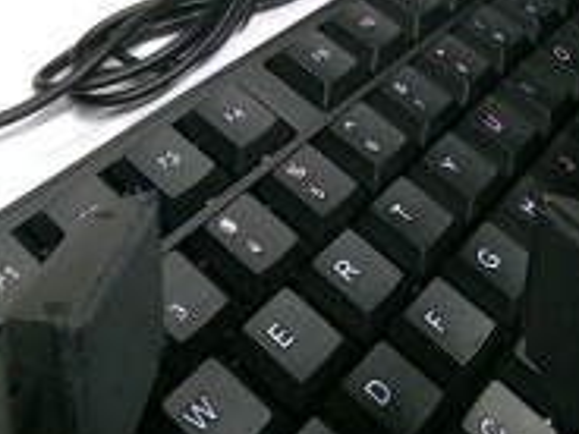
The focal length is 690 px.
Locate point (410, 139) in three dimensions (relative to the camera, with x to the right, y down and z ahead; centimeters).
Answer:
(2.7, -1.7, 15.1)

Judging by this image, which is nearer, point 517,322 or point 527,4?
point 517,322

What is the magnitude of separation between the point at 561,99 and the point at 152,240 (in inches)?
4.80

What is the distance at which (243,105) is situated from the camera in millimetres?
147

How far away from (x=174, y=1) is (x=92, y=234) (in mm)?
114

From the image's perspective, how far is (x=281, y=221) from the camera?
132 mm

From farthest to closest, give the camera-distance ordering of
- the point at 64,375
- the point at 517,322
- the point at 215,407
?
the point at 517,322
the point at 215,407
the point at 64,375

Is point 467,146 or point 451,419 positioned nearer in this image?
point 451,419

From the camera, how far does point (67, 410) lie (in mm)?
67

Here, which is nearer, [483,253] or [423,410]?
[423,410]

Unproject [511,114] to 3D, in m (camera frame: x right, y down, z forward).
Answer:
(0.053, -0.024, 0.163)

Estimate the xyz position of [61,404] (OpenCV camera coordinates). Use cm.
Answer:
(-2.2, 1.8, 6.7)

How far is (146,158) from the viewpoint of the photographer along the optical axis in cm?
13.3

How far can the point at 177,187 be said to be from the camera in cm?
13.1

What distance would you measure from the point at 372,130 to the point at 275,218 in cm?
3.4

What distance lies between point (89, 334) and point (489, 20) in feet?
0.491

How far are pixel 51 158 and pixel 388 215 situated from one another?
3.05 inches

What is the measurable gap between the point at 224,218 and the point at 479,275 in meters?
0.051

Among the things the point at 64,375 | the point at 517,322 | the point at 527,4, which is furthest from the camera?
the point at 527,4

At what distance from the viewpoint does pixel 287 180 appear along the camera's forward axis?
138mm

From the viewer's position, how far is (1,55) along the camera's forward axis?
0.172 metres

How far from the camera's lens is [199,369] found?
11.3 centimetres

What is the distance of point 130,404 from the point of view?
0.081 meters
